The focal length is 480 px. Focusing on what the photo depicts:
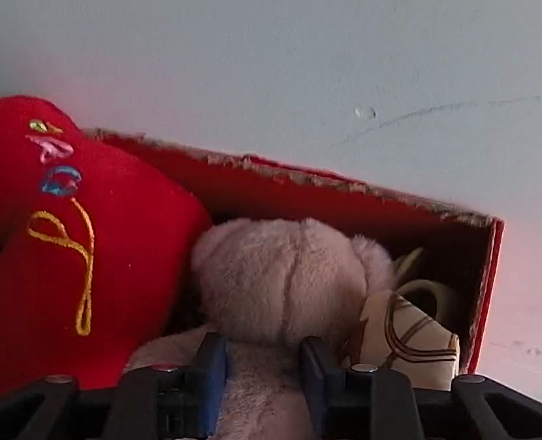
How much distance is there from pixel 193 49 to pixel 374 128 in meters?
0.088

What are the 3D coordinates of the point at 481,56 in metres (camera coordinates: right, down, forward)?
(0.077, -0.061, 0.158)

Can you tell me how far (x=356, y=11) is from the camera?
16.9cm

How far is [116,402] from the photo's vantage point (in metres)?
0.080

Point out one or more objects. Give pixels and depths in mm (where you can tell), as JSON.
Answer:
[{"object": "red heart-shaped embroidered cushion", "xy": [65, 249]}, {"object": "red cardboard box", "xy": [326, 183], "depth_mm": 211}]

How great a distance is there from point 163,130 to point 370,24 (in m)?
0.122

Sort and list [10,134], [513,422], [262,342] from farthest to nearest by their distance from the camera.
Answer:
[10,134] > [262,342] > [513,422]

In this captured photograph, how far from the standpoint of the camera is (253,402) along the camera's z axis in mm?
123

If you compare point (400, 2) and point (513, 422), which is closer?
point (513, 422)

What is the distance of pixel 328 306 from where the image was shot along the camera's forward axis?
153 millimetres

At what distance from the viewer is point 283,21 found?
0.600 ft

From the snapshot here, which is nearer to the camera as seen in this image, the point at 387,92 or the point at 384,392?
the point at 384,392

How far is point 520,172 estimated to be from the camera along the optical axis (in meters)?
0.177

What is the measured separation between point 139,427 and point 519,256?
0.609ft

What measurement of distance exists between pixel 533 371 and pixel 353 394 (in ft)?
0.628

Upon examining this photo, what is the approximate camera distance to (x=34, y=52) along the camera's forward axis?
246 millimetres

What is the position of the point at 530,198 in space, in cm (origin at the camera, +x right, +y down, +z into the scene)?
(10.8, -1.0, 18.1)

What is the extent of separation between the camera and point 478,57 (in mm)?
159
